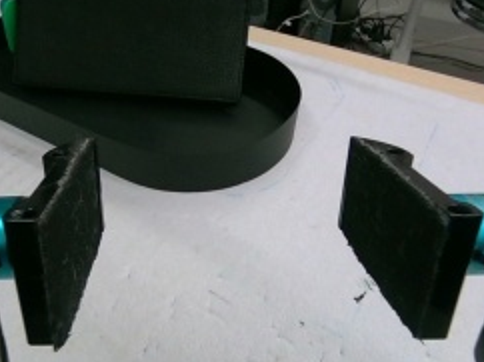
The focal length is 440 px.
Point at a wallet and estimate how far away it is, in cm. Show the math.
Position in the image: (133, 31)
Edges: (17, 25), (247, 37)
Size in the image = √((247 - 17)² + (37 - 25)²) = 230 px
True size ≈ 18.2 cm
Depth = focal length · true size / size in the image = 440 · 18.2 / 230 = 34.8 cm
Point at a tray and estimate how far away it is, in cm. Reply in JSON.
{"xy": [183, 135], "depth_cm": 31.3}
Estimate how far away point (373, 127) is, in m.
0.32
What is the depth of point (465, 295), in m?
0.21
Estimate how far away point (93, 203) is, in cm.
11.0
